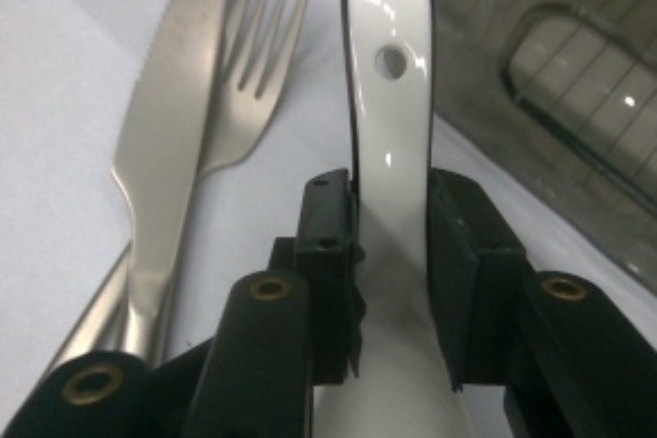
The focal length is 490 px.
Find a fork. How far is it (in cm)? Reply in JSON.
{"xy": [256, 62], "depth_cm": 14.9}
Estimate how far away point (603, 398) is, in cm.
4.9
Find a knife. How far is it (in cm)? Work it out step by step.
Pixel: (163, 127)
Endpoints: (123, 126), (200, 141)
Size in the image = sqrt((200 - 123)^2 + (141 - 126)^2) = 78 px
Real size: about 2.1 cm
Distance from the camera = focal length * real size / size in the image = 490 * 2.1 / 78 = 13.2 cm
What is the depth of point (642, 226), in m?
0.116
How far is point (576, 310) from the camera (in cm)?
6.1
